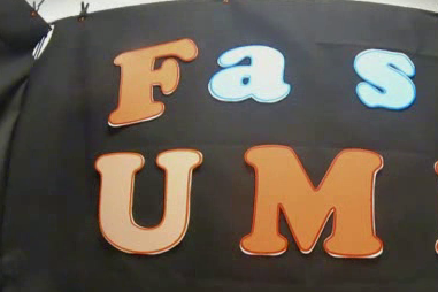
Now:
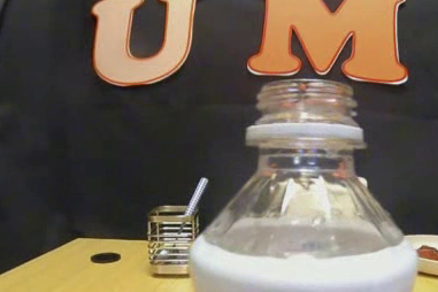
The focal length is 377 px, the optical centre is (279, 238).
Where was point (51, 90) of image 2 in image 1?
[60, 243]
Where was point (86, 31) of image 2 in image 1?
[91, 186]
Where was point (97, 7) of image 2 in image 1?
[100, 162]
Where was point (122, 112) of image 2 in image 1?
[127, 275]
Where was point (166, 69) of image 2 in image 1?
[167, 242]
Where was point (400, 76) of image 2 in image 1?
[376, 249]
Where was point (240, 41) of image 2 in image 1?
[233, 217]
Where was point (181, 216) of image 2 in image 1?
out of view
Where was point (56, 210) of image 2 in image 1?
out of view
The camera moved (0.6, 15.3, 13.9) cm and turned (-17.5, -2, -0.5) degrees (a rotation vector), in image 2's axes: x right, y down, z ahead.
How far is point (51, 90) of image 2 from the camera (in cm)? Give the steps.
In image 1: (60, 243)
Lens distortion: too large to triangulate
Depth ≈ 71.8 cm
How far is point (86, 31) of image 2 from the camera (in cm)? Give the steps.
In image 1: (91, 186)
Lens distortion: too large to triangulate
Depth ≈ 68.1 cm
